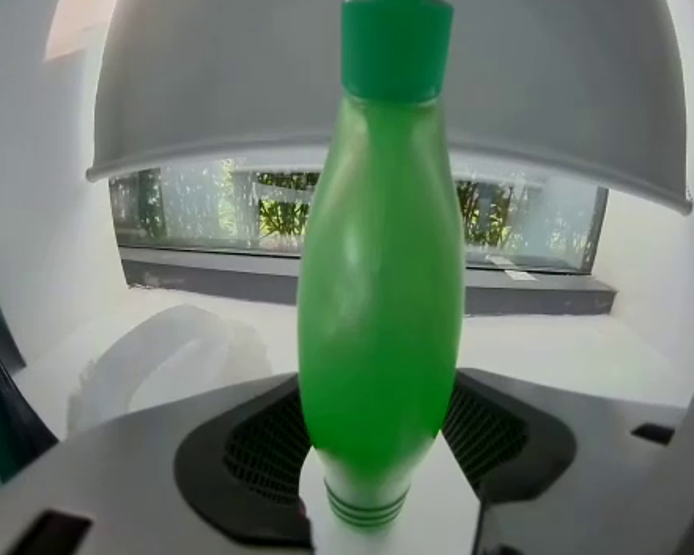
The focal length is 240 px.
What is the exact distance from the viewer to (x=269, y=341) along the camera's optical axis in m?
0.270

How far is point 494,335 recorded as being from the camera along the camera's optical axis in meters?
0.260

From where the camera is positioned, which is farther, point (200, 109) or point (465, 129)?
point (200, 109)

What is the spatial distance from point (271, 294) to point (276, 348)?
9.2cm

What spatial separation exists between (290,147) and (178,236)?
409 millimetres

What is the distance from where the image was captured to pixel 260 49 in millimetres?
145

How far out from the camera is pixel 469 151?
0.488ft

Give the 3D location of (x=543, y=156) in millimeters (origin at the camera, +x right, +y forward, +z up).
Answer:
(156, 137, 95)

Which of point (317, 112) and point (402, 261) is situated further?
point (317, 112)

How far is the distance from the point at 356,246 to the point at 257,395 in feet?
0.222

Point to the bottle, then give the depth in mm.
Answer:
(383,312), 63 mm

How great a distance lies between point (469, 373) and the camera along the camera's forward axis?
0.304 feet

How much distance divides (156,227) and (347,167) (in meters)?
0.566

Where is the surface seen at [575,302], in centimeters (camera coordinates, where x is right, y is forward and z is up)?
(34.9, 27.3, -4.7)

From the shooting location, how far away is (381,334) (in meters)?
0.064

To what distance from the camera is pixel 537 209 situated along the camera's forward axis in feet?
1.159

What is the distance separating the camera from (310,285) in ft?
0.239

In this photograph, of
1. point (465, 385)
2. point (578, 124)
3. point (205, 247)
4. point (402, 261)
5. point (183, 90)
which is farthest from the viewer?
point (205, 247)
